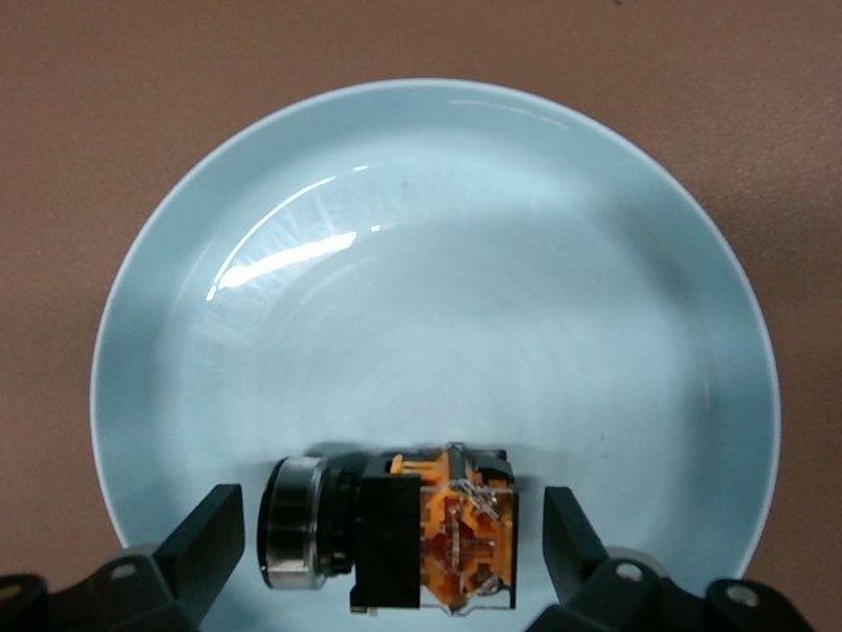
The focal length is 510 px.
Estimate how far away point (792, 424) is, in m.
0.15
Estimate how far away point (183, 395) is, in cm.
15.5
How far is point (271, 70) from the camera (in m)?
0.15
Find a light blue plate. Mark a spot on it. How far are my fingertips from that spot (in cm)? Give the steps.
Where the fingertips would meet: at (393, 514), depth ~ 16.4 cm
Light blue plate: at (401, 263), depth ~ 14.8 cm
Forward = object depth - fingertip depth = 14.8 - 16.4 = -1.6 cm
Right of the fingertips ~ 0.4 cm
Down from the fingertips ~ -7.9 cm
Distance = sqrt(forward**2 + right**2 + down**2) = sqrt((-1.6)**2 + 0.4**2 + (-7.9)**2) = 8.1 cm
